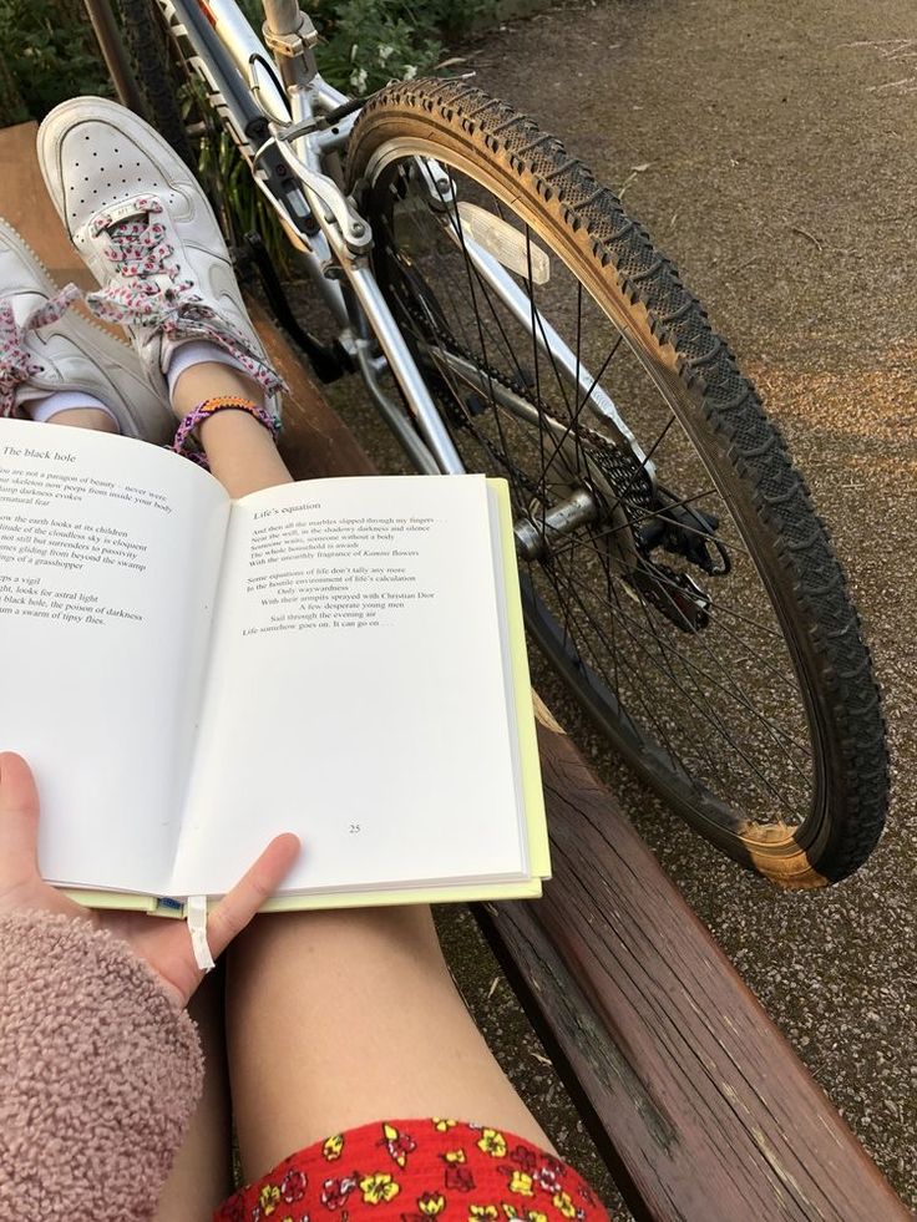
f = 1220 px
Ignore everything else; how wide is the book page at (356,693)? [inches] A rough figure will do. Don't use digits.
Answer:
Six inches.
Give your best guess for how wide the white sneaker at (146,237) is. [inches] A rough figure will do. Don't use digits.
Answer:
Four inches.
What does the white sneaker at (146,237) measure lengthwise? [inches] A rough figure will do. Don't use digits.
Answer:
Eleven inches.
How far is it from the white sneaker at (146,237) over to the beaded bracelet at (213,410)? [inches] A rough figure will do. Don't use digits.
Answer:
Seven inches.
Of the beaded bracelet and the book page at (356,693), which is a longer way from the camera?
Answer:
The beaded bracelet.
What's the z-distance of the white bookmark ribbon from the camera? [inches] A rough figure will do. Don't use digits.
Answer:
Twenty-two inches.
